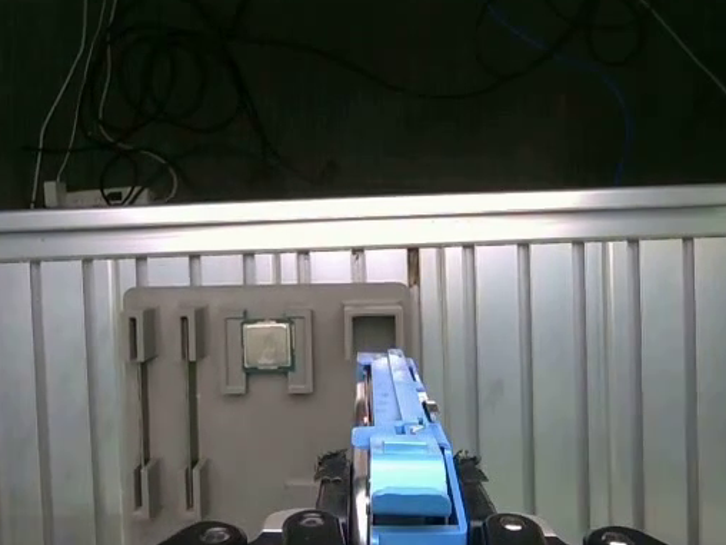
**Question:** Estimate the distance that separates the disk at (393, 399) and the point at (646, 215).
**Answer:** That's roughly 31.1cm.

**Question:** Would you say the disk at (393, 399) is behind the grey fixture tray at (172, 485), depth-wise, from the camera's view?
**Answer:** No.

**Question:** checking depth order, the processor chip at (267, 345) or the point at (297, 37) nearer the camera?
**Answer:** The processor chip at (267, 345), I think.

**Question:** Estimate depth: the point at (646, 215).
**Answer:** I'd say 40.9cm.

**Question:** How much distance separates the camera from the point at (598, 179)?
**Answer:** Around 123.9cm.

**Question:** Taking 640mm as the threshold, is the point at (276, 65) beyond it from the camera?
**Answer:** Yes.

